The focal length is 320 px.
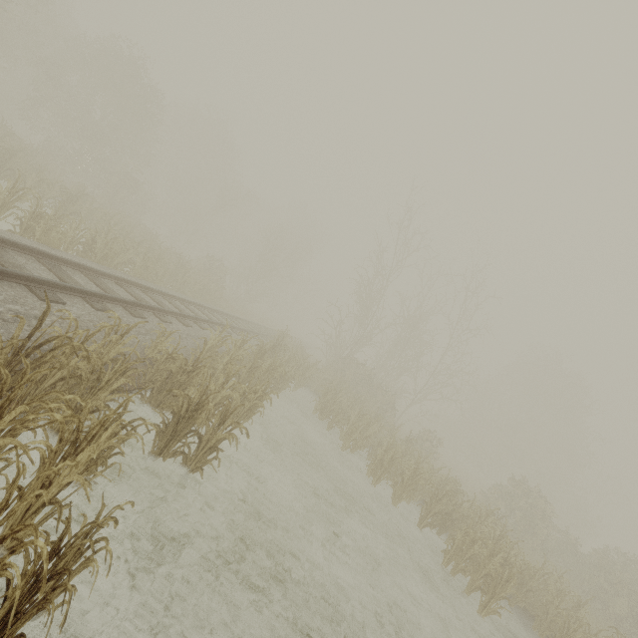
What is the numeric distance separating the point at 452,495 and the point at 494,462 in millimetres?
32928

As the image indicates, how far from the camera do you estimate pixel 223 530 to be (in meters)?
5.25

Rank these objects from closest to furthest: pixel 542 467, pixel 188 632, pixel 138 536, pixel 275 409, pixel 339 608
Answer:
1. pixel 188 632
2. pixel 138 536
3. pixel 339 608
4. pixel 275 409
5. pixel 542 467

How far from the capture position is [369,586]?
639cm

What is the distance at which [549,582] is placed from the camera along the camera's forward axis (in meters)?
10.2

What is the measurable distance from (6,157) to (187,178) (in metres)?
33.8

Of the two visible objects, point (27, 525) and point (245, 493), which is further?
point (245, 493)

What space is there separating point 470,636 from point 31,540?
9.19 meters

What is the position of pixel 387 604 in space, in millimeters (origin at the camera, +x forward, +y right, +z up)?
(6250, 1338, -5596)

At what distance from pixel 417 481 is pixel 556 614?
4.90 m

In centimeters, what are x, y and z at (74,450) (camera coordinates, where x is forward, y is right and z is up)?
(293, -225, -120)

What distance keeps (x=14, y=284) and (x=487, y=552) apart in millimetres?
12286

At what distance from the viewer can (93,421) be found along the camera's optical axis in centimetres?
387

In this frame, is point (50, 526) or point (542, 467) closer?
point (50, 526)

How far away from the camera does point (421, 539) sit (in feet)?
33.1

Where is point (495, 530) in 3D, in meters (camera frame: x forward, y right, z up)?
(10.73, 5.95, -7.12)

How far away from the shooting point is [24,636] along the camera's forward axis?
7.09ft

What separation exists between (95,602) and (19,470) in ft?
7.57

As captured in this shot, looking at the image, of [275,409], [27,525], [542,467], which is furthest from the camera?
[542,467]

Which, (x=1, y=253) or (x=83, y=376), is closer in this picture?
(x=83, y=376)

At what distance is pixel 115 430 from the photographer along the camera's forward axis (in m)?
3.89
